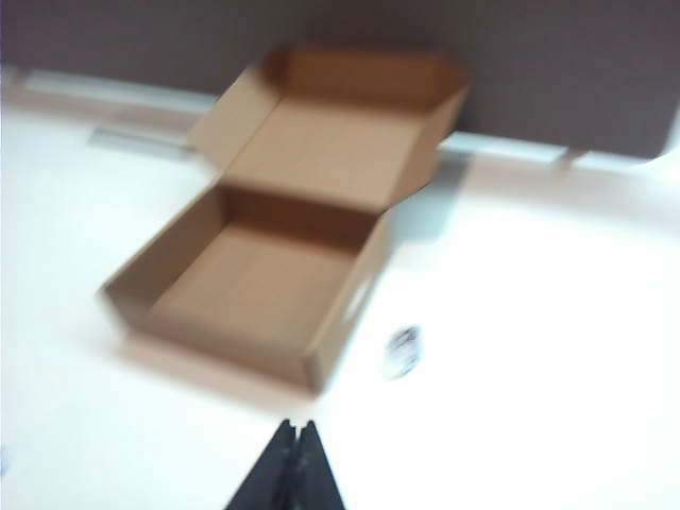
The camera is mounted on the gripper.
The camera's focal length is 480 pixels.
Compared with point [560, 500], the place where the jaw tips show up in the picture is higher.
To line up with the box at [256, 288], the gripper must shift left.
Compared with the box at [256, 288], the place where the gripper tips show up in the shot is lower.
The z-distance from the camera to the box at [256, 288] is 19.2 inches.
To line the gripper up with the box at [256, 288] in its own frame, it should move 3.5 inches left and 8.0 inches down.
